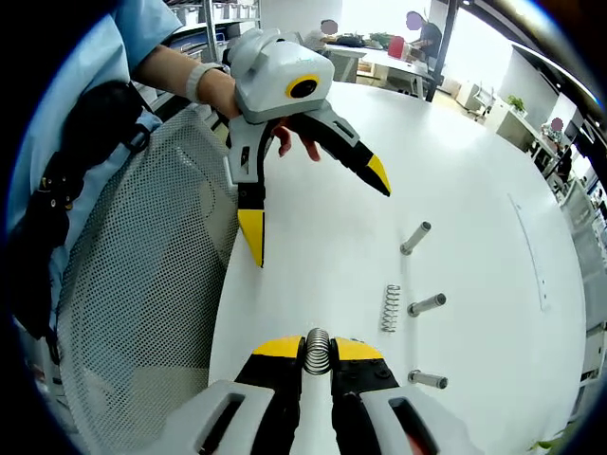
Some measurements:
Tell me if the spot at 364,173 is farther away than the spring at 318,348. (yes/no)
yes

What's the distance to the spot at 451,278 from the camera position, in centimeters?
22.1 cm

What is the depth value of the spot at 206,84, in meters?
0.145 m

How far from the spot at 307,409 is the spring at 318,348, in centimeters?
12.7 cm

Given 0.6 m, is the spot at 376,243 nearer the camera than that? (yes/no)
yes

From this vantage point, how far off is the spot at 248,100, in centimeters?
11.8 cm

